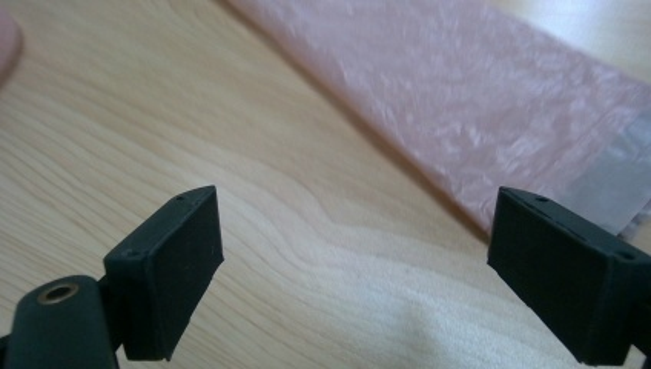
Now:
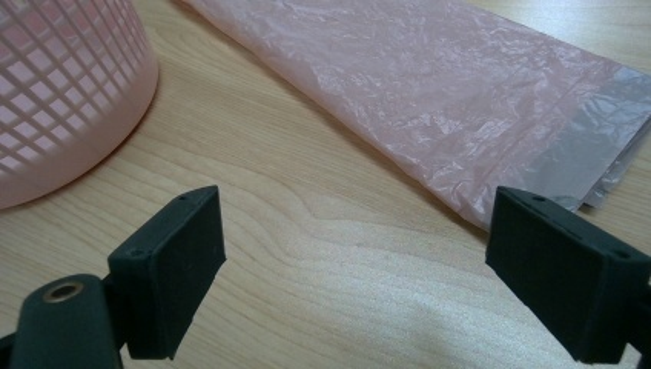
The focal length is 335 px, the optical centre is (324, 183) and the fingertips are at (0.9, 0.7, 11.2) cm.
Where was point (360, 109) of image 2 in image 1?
[388, 111]
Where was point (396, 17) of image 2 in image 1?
[429, 17]
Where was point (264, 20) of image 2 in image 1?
[290, 6]
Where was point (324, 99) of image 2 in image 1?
[350, 96]
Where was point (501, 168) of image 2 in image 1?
[535, 188]
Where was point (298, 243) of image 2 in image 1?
[313, 248]
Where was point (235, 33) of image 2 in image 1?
[257, 16]
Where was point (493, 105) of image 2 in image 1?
[527, 120]
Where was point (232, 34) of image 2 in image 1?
[253, 17]
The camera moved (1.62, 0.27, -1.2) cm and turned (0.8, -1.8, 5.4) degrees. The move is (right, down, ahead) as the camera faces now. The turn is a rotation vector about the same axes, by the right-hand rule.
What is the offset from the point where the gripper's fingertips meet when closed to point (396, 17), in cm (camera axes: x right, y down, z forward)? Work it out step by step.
In image 1: (429, 17)
Lens distortion: small
Corrected for the turn = (429, 17) rotated by (-0.8, 1.8, -5.4) degrees = (424, 12)
Shift in x = 424 − 396 = 28 px
Pixels from centre = 424 − 324 = 100 px
Depth = (focal length × move right − pixels from centre × move ahead) ÷ shift = (335 × 1.62 − 100 × (-1.2)) ÷ 28 = (542.7 − (-120)) ÷ 28 = 662.7 ÷ 28 = 23.7 cm
Right of the camera = (x − centre x) × depth ÷ focal length = (396 − 324) × 23.7 ÷ 335 = 5.1 cm
Down from the camera = (y − centre y) × depth ÷ focal length = (17 − 183) × 23.7 ÷ 335 = -11.7 cm
From the fingertips = (right, down, depth) − fingertips = (5.1, -11.7, 23.7) − (0.9, 0.7, 11.2) = (4.2, -12.4, 12.5) cm
Would closing now pinch that exact spot? no
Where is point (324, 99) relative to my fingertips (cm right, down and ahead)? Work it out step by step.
In image 1: (350, 96)
Lens distortion: small
Corrected for the turn = (350, 96) rotated by (-0.8, 1.8, -5.4) degrees = (352, 98)
Shift in x = 352 − 324 = 28 px
Pixels from centre = 352 − 324 = 28 px
Depth = (focal length × move right − pixels from centre × move ahead) ÷ shift = (335 × 1.62 − 28 × (-1.2)) ÷ 28 = (542.7 − (-33.6)) ÷ 28 = 576.3 ÷ 28 = 20.6 cm
Right of the camera = (x − centre x) × depth ÷ focal length = (324 − 324) × 20.6 ÷ 335 = 0.0 cm
Down from the camera = (y − centre y) × depth ÷ focal length = (99 − 183) × 20.6 ÷ 335 = -5.2 cm
From the fingertips = (right, down, depth) − fingertips = (0.0, -5.2, 20.6) − (0.9, 0.7, 11.2) = (-0.9, -5.9, 9.4) cm
Would closing now pinch that exact spot? no
